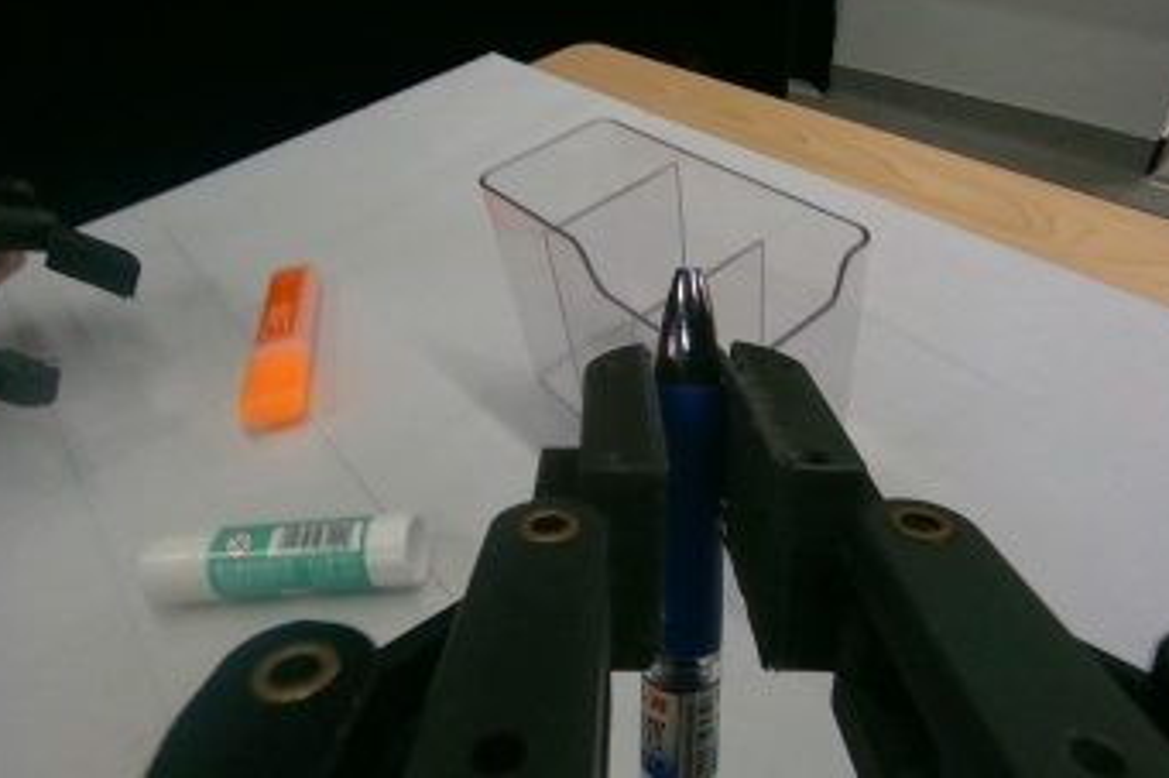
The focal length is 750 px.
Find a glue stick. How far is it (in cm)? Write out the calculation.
Pixel: (248, 563)
Endpoints: (141, 569), (428, 549)
Apparent span = √((428 - 141)² + (569 - 549)²) = 288 px
Real span ≈ 9.9 cm
Depth = focal length · real span / apparent span = 750 · 9.9 / 288 = 25.8 cm
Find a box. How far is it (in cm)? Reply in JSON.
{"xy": [615, 207], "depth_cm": 26.5}
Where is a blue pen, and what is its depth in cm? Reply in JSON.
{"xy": [680, 680], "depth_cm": 11.1}
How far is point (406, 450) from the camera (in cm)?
31.4
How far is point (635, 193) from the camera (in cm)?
26.6
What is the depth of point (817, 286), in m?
0.243
